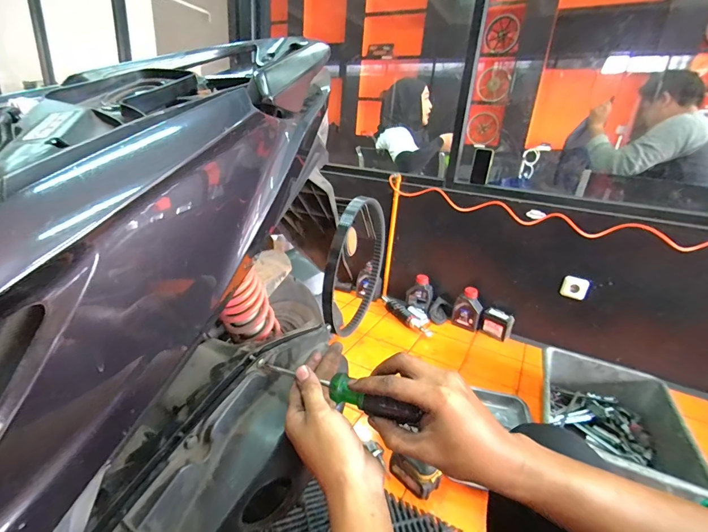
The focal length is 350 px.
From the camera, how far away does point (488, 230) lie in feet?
4.835

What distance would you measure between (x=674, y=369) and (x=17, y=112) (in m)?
1.930

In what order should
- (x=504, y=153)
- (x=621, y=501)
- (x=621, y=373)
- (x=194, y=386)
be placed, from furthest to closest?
(x=504, y=153), (x=621, y=373), (x=194, y=386), (x=621, y=501)

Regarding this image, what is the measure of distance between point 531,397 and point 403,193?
949mm

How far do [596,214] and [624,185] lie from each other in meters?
0.286

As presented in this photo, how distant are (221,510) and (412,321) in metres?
1.265

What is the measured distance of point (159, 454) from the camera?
31.1 centimetres

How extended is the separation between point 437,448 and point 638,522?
0.168m

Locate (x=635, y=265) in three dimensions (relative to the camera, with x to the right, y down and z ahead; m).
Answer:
(0.992, -0.001, 1.217)

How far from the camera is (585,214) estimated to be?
4.242 ft

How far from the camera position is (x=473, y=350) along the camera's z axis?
1.413m

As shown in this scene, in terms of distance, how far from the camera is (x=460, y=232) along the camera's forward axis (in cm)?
157.0

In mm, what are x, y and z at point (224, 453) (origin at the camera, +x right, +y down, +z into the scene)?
(-124, 179, 330)

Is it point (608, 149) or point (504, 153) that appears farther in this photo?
point (504, 153)

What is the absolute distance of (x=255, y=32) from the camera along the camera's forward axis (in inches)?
74.35

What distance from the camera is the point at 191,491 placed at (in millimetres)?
306

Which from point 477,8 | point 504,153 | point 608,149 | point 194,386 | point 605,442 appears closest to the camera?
point 194,386

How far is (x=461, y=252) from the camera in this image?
162.8 cm

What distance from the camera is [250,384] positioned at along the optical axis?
1.219ft

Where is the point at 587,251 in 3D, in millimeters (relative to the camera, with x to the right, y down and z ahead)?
(851, -52, 1257)

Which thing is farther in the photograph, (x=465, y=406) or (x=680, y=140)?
(x=680, y=140)

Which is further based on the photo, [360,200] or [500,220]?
[500,220]

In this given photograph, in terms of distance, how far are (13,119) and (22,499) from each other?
0.982 ft
